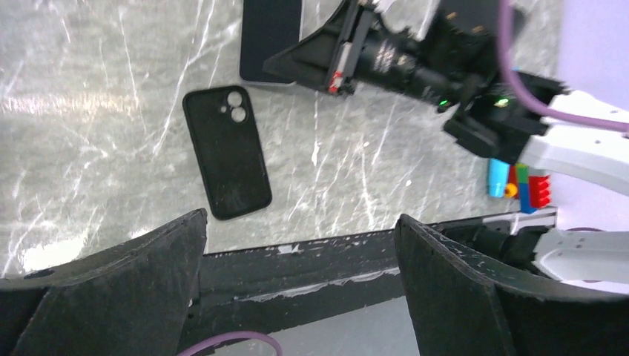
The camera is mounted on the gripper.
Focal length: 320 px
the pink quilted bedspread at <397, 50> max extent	Not in frame.
